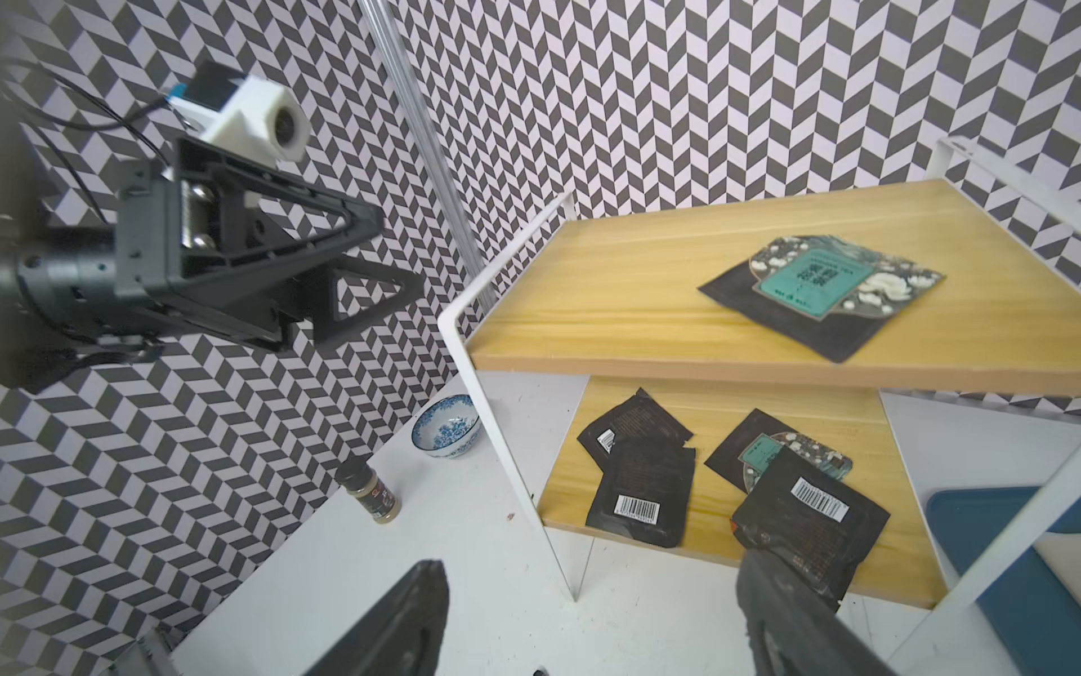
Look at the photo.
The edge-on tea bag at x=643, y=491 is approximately 72 mm in width.
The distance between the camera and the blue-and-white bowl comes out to 655 mm.
